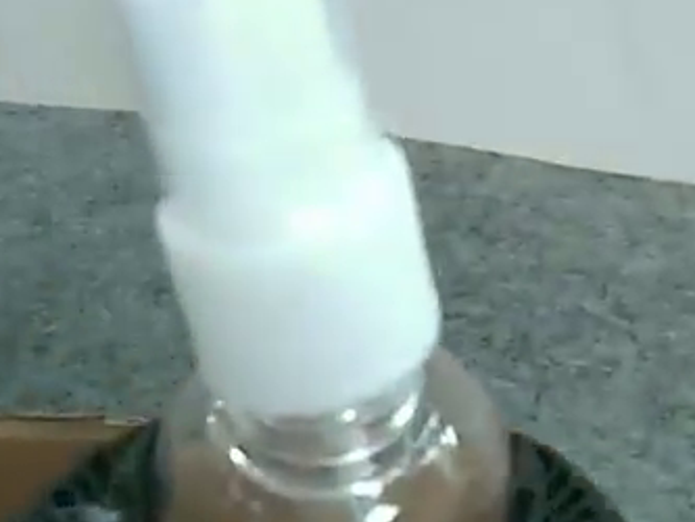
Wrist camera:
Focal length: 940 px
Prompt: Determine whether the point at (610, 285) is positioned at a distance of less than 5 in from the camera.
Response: no

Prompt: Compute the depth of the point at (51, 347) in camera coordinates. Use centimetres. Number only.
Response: 23.1

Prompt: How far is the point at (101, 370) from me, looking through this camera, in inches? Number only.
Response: 8.9

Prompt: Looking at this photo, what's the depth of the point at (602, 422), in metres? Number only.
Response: 0.222

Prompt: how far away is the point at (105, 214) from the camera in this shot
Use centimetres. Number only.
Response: 26.5

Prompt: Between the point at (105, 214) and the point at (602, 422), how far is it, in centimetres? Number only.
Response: 14.5

